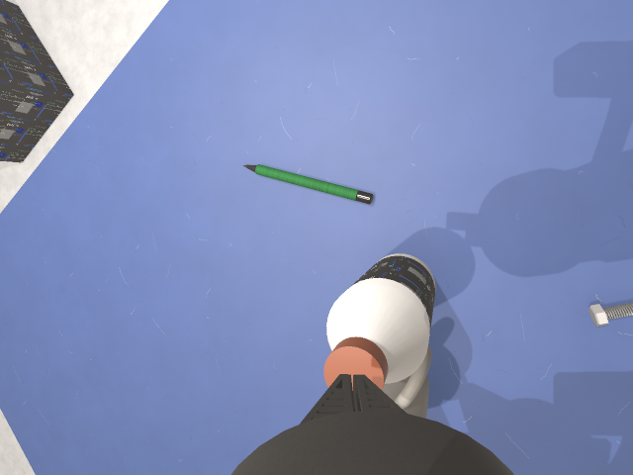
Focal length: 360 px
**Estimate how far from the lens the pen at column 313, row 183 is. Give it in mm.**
Roughly 361 mm.

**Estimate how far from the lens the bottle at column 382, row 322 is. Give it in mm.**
Roughly 202 mm.

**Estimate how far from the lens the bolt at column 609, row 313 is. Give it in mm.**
Roughly 287 mm.

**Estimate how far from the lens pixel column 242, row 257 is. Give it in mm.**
Roughly 410 mm.

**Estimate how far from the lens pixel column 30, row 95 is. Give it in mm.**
Roughly 1221 mm.

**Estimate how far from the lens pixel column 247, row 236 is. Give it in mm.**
Roughly 405 mm.

